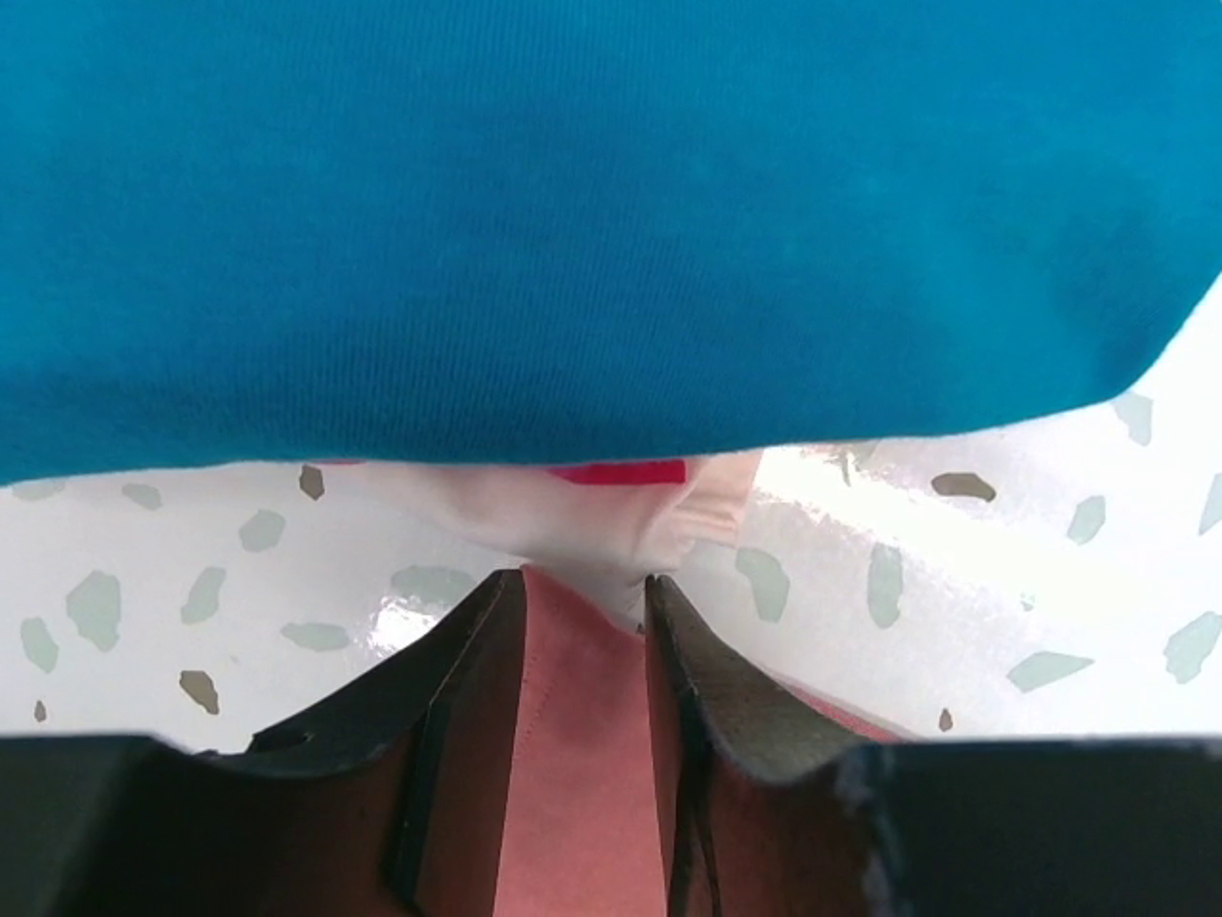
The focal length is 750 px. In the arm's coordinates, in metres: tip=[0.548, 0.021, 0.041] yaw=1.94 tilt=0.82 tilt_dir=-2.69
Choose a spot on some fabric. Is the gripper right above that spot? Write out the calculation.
Fabric: pixel (455, 230)
Spot straight below the gripper: (585, 582)
Gap right in the image ≈ -0.002 m
Gap up in the image ≈ 0.048 m
Image right, in the arm's axes = (cos(yaw), sin(yaw)) = (cos(1.94), sin(1.94)) = (-0.361, 0.933)
Image up, in the arm's axes = (-sin(yaw), cos(yaw)) = (-0.933, -0.361)
Move = gap right × image right + gap up × image up = -0.002 × (-0.361, 0.933) + 0.048 × (-0.933, -0.361) = (-0.044, -0.019) m
Target = tip + move = (0.548, 0.021) + (-0.044, -0.019) = (0.504, 0.002) m
Length of the move = √((-0.044)² + (-0.019)²) = 0.048 m
Lined up (within 0.02 m)? 0.048 ≥ 0.02, so no
